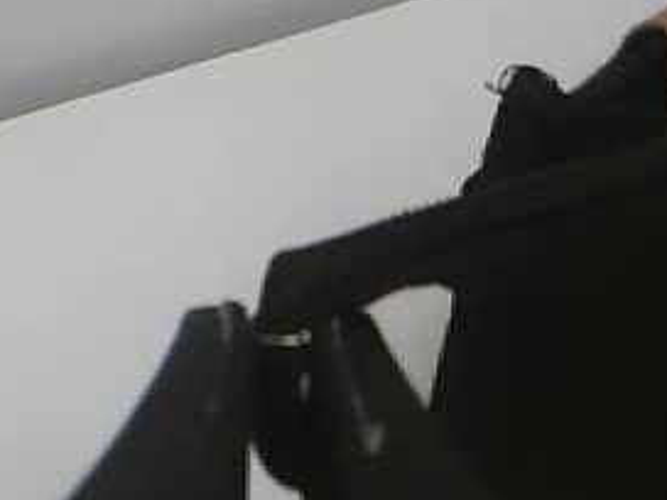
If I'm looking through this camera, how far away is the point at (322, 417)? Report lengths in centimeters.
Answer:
9.9 cm
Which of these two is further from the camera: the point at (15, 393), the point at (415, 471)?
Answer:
The point at (15, 393)
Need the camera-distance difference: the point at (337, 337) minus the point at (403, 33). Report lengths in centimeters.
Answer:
-41.9 cm
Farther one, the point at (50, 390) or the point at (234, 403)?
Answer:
The point at (50, 390)
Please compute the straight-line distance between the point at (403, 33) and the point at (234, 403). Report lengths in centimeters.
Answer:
44.6 cm
